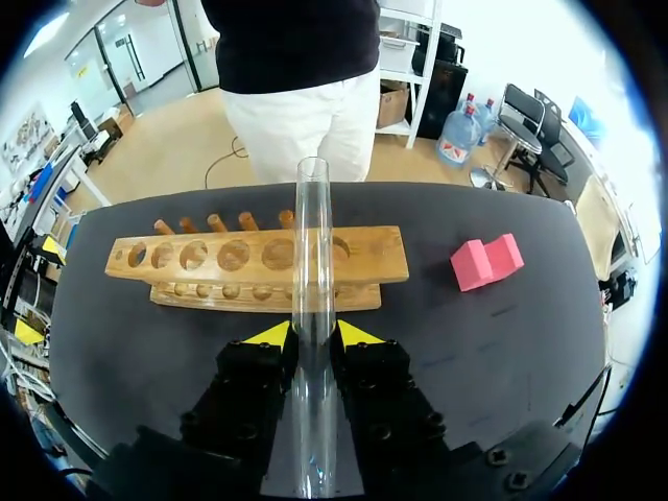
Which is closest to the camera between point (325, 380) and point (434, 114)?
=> point (325, 380)
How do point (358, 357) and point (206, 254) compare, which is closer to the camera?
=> point (358, 357)
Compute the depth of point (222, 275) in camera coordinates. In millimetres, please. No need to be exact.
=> 121
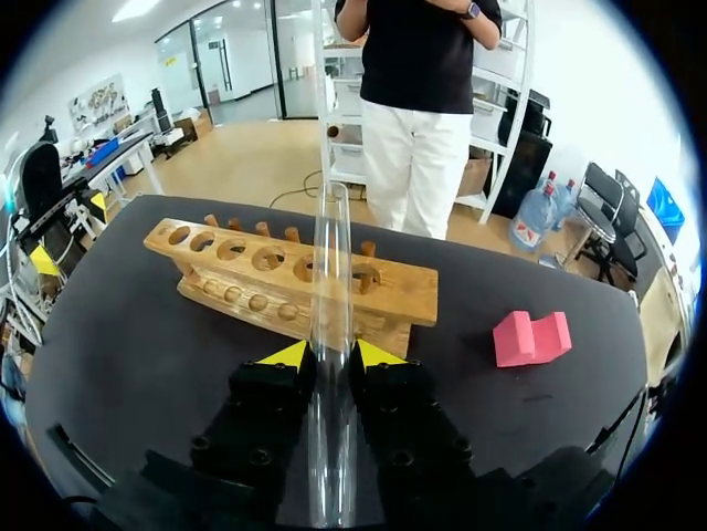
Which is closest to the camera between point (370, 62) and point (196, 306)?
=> point (196, 306)
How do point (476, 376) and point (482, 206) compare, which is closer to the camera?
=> point (476, 376)
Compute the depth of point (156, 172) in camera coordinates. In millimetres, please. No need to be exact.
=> 2225
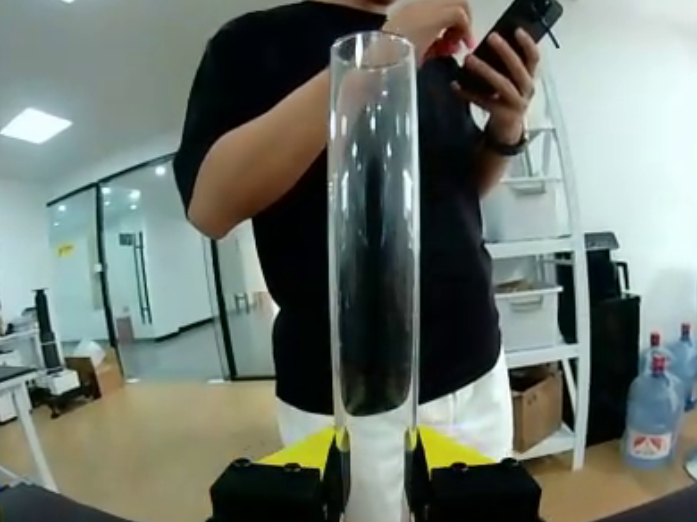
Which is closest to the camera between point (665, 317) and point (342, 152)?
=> point (342, 152)
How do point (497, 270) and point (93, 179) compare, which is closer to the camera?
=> point (497, 270)
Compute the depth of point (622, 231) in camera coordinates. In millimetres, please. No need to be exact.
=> 1575
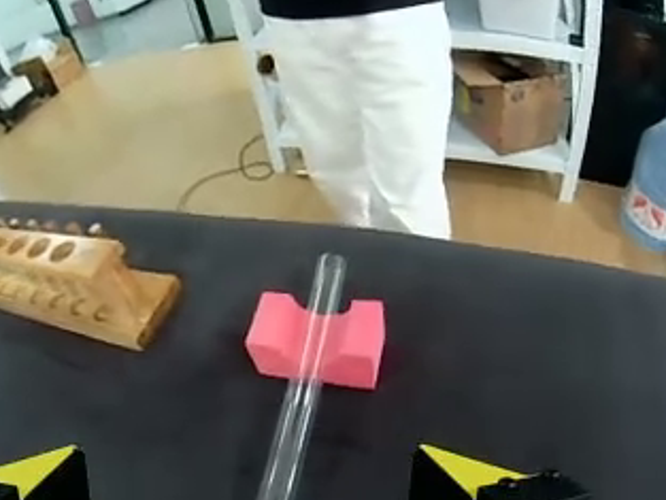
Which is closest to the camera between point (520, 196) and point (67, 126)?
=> point (520, 196)
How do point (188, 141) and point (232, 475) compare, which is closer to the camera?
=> point (232, 475)
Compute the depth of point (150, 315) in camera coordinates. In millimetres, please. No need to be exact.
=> 318
